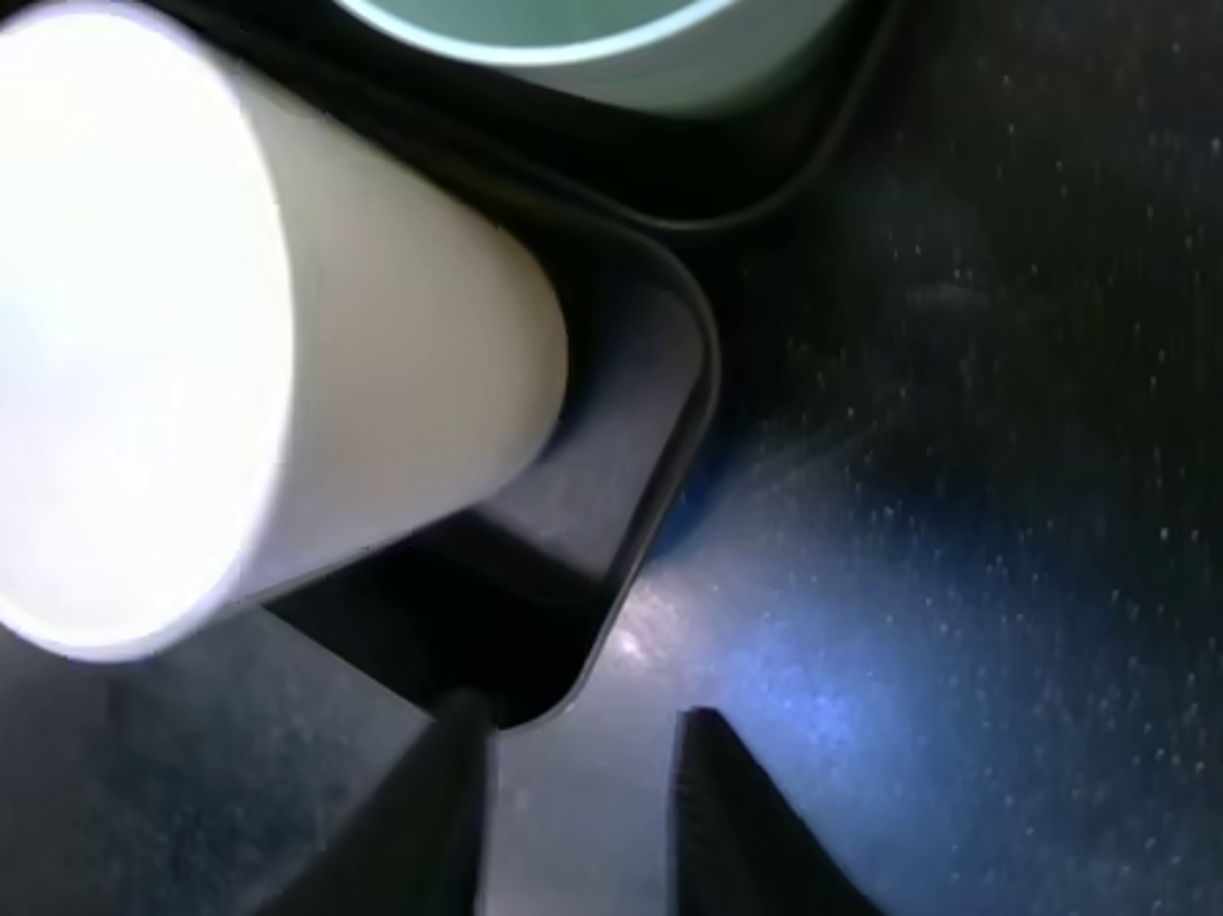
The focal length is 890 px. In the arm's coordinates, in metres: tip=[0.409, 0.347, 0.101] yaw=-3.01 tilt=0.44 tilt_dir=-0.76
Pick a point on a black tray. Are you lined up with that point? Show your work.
Black tray: at (626, 486)
Where the gripper would land: (711, 544)
Gap right in the picture ≈ -0.019 m
Gap up in the picture ≈ 0.012 m
Picture right, in the arm's axes = (cos(yaw), sin(yaw)) = (cos(-3.01), sin(-3.01)) = (-0.991, -0.131)
Picture up, in the arm's axes = (-sin(yaw), cos(yaw)) = (0.131, -0.991)
Move = gap right · picture right + gap up · picture up = -0.019 · (-0.991, -0.131) + 0.012 · (0.131, -0.991) = (0.020, -0.009) m
Goal = tip + move = (0.409, 0.347) + (0.020, -0.009) = (0.429, 0.338) m
Distance to move = √(0.020² + (-0.009)²) = 0.022 m
Lined up (within 0.02 m)? 0.022 ≥ 0.02, so no
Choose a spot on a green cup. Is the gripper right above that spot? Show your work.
Green cup: at (561, 1)
Where the gripper would land: (711, 544)
Gap right in the picture ≈ -0.033 m
Gap up in the picture ≈ 0.107 m
Picture right, in the arm's axes = (cos(yaw), sin(yaw)) = (cos(-3.01), sin(-3.01)) = (-0.991, -0.131)
Picture up, in the arm's axes = (-sin(yaw), cos(yaw)) = (0.131, -0.991)
Move = gap right · picture right + gap up · picture up = -0.033 · (-0.991, -0.131) + 0.107 · (0.131, -0.991) = (0.047, -0.102) m
Goal = tip + move = (0.409, 0.347) + (0.047, -0.102) = (0.456, 0.245) m
Distance to move = √(0.047² + (-0.102)²) = 0.112 m
Lined up (within 0.02 m)? 0.112 ≥ 0.02, so no
